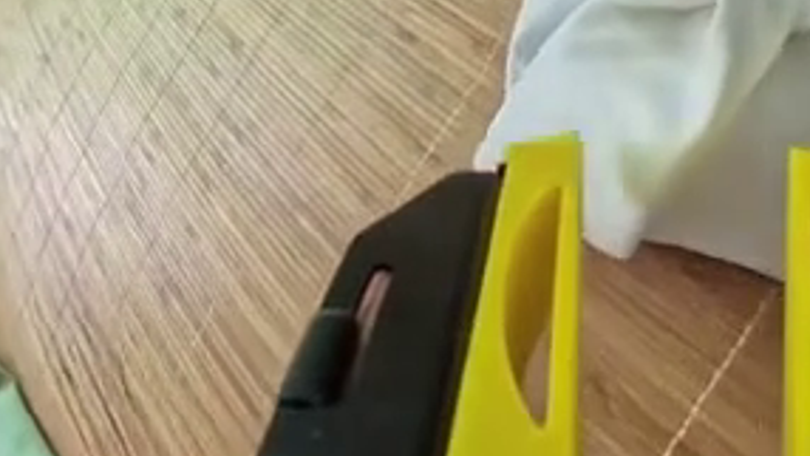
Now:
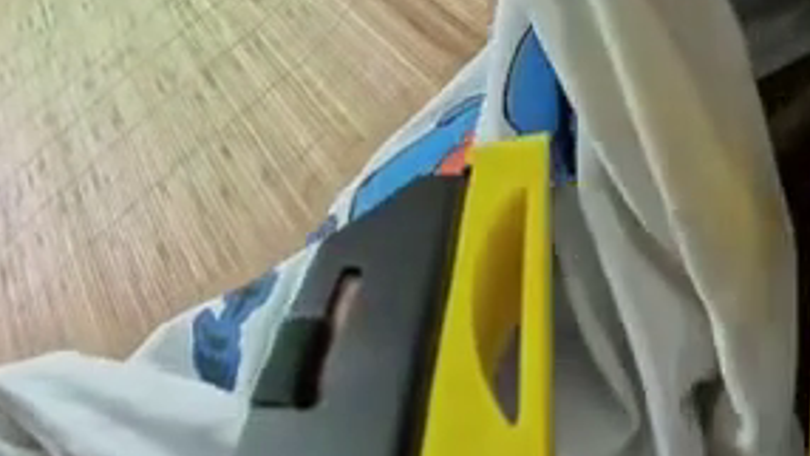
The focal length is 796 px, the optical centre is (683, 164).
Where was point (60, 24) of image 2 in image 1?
out of view
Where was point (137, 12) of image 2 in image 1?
out of view
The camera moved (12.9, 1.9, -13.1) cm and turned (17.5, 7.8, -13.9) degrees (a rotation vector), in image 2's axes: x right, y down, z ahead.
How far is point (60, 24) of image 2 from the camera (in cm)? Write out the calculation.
Same point in image 1: out of view, so can't triangulate
Depth: about 63.1 cm
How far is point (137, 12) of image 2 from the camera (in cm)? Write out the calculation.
Same point in image 1: out of view, so can't triangulate
Depth: about 60.7 cm
